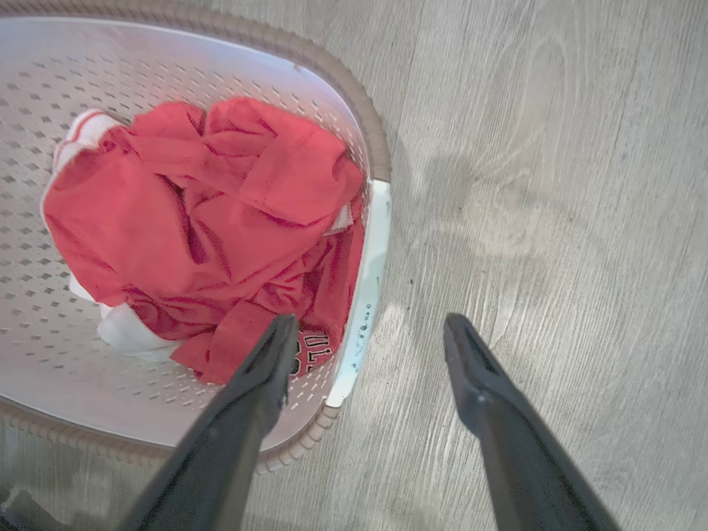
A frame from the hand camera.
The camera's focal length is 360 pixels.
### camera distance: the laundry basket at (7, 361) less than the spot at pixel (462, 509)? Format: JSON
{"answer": true}

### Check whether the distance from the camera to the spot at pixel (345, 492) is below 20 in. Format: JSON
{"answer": true}

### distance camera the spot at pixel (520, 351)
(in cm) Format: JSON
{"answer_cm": 34.3}

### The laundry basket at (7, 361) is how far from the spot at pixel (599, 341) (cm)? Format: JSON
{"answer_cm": 48.6}

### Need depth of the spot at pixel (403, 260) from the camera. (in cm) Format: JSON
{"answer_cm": 35.0}

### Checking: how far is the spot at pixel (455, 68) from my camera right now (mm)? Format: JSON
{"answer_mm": 333}

